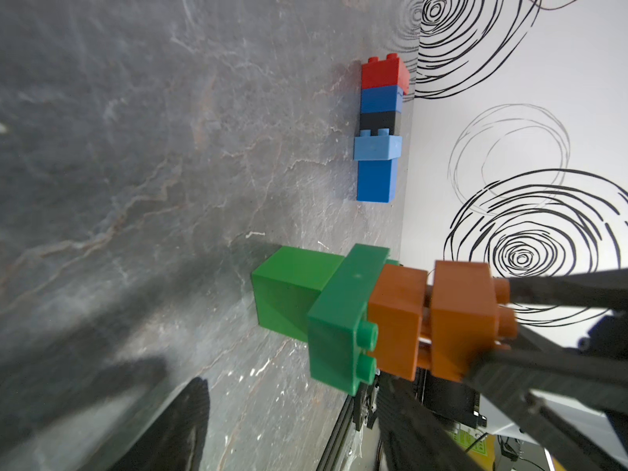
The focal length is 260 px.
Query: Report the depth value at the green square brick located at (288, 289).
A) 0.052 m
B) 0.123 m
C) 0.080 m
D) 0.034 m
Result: B
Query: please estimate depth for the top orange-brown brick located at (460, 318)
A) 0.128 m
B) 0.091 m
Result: B
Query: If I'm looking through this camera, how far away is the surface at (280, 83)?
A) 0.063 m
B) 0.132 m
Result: B
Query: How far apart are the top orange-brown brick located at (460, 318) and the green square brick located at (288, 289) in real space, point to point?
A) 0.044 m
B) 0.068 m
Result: B
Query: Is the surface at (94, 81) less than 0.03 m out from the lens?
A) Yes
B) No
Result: B
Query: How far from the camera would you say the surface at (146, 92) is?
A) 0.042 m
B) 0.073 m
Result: B
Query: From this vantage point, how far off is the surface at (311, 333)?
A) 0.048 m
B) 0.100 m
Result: B
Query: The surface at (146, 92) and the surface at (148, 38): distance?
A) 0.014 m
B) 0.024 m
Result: A
